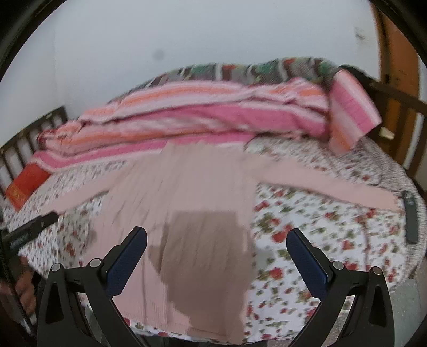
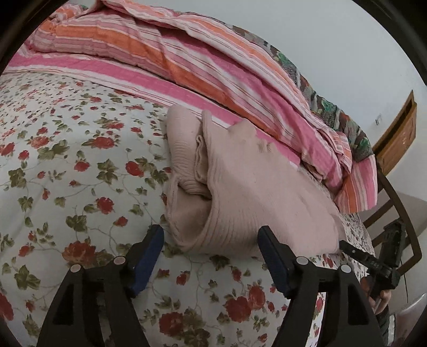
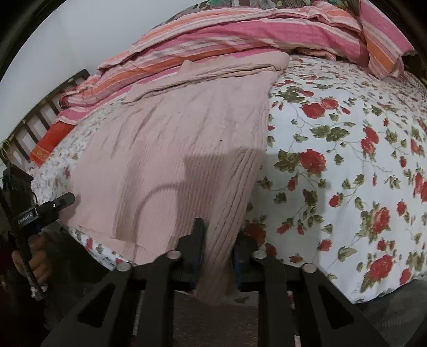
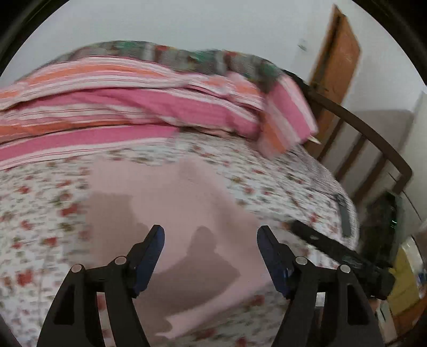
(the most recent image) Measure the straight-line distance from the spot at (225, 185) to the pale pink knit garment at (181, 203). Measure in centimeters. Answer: 11.2 centimetres
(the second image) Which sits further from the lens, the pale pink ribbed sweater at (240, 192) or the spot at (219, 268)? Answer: the pale pink ribbed sweater at (240, 192)
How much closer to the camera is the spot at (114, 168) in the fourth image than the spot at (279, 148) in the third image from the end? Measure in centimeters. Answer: 12.2 centimetres
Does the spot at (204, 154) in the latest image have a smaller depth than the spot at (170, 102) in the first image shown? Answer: yep
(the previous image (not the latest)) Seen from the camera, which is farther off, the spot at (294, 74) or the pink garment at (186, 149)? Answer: the spot at (294, 74)
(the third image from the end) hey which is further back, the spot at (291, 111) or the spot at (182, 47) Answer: the spot at (291, 111)
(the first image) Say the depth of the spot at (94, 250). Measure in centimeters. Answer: 24.1 centimetres
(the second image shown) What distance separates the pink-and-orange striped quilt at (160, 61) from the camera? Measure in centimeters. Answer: 26.5 centimetres
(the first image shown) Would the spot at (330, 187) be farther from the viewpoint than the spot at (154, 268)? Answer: yep
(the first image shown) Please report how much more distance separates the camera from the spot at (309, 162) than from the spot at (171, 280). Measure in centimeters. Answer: 21.0 centimetres
